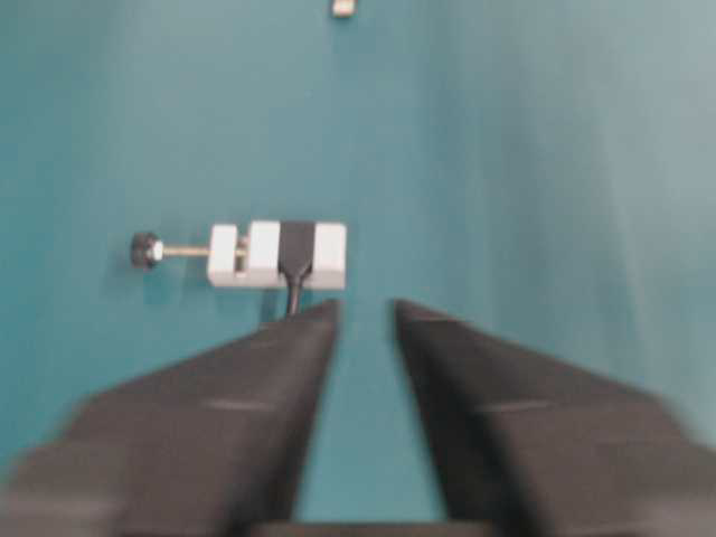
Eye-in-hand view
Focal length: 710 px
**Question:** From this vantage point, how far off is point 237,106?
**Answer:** 425mm.

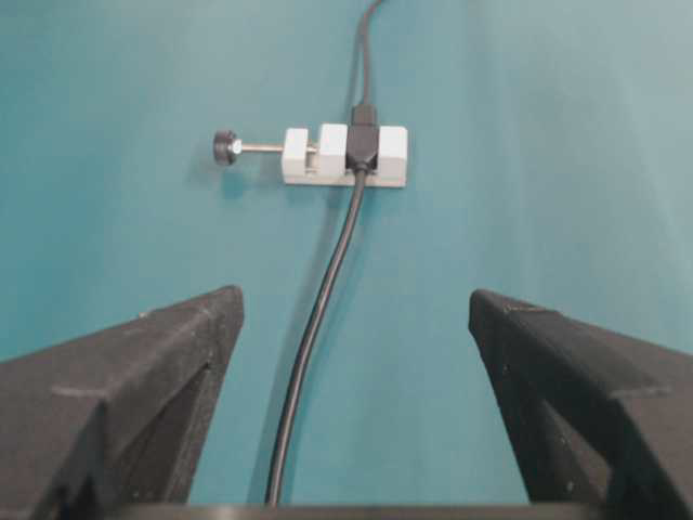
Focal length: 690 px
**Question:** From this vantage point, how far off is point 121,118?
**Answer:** 421mm.

